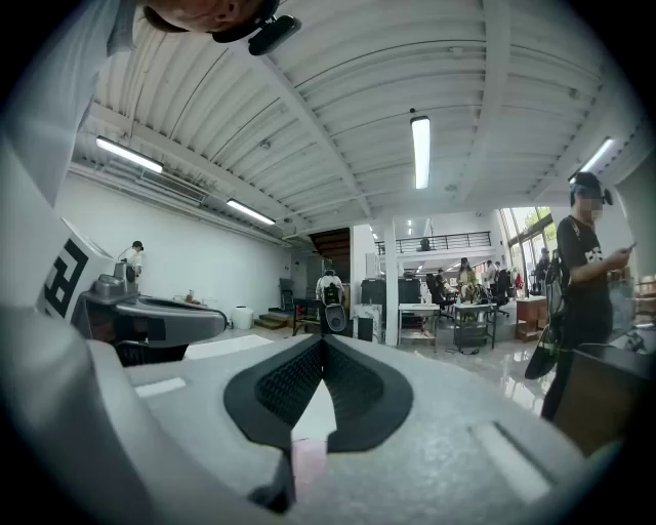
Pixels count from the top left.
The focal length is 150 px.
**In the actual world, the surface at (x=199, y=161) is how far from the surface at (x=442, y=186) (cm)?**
Somewhere around 402 centimetres.

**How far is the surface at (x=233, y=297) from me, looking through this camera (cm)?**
Roughly 364 centimetres.

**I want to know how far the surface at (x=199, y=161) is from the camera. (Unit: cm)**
About 167 centimetres from the camera.

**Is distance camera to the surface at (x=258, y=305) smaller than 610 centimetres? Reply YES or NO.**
YES

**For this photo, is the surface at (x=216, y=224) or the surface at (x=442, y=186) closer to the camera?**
The closer one is the surface at (x=442, y=186).

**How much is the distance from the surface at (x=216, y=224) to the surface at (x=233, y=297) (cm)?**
I get 192 centimetres.

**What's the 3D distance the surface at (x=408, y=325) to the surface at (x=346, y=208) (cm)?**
Somewhere around 285 centimetres.

